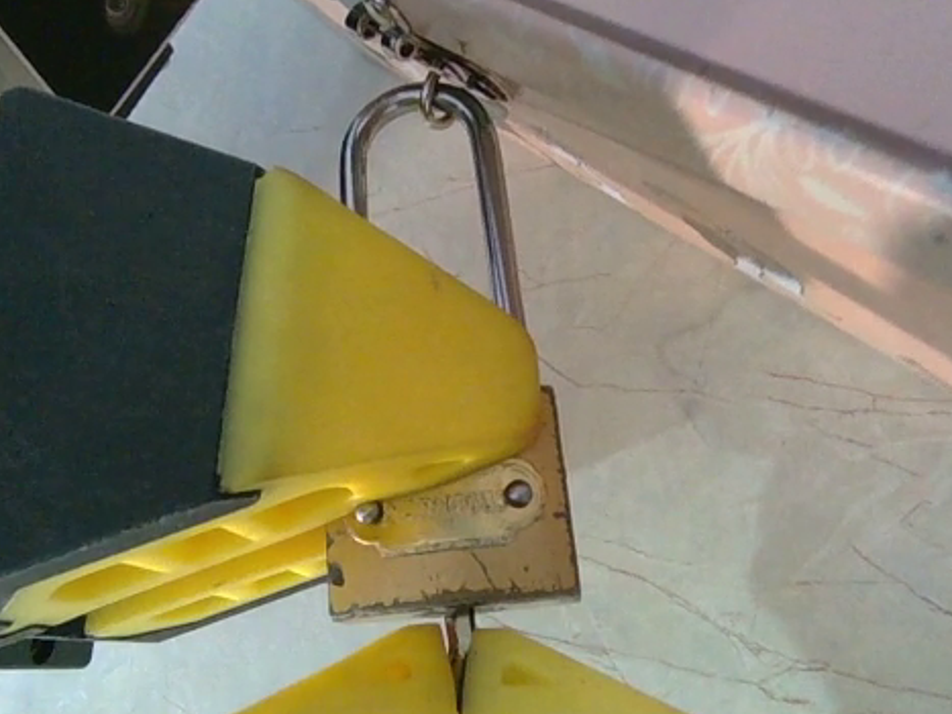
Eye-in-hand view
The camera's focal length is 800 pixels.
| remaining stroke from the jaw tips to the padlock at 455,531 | 7 mm |
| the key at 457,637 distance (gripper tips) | 8 mm |
